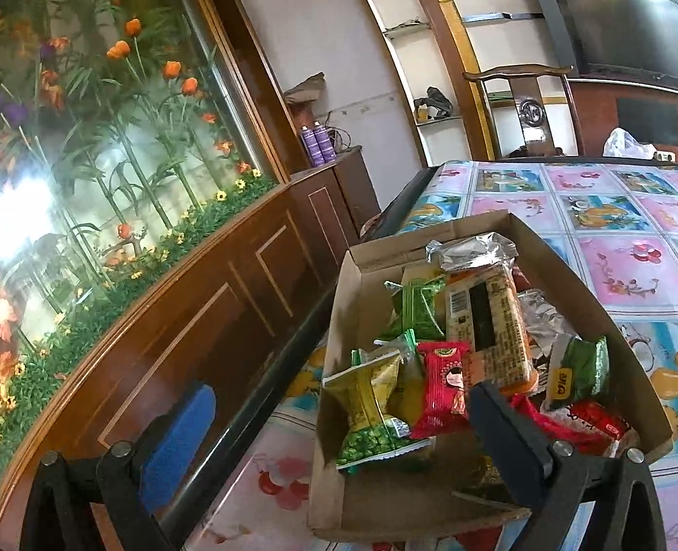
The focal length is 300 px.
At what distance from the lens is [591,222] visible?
0.946 ft

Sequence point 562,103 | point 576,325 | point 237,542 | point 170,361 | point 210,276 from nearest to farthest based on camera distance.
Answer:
1. point 237,542
2. point 576,325
3. point 170,361
4. point 210,276
5. point 562,103

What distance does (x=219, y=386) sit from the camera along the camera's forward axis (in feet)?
2.98

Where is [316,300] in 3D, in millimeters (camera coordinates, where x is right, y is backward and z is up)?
(-27, -359, -30)

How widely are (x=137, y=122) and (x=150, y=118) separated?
6.2 cm

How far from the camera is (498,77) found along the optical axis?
2.692ft

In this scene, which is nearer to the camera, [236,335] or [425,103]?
[236,335]

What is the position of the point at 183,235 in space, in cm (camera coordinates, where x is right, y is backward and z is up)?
(-52.3, -91.2, 14.0)

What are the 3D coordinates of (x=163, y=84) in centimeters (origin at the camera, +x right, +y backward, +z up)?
(-66.4, -83.1, 73.9)

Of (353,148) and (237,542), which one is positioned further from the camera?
(353,148)

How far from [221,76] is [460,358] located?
1446mm

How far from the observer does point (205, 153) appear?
3.477 ft

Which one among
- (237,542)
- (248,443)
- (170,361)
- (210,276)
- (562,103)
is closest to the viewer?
(237,542)

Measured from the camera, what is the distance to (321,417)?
0.17 meters

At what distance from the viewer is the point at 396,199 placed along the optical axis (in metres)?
0.56

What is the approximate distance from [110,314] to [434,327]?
84.0cm

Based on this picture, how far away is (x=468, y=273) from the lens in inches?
8.82

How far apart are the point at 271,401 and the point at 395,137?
64.49 inches

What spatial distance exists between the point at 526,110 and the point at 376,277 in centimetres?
103.8

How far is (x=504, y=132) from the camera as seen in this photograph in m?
1.26

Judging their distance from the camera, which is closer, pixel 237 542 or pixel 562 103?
pixel 237 542

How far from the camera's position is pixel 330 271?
5.142ft

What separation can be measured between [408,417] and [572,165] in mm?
627
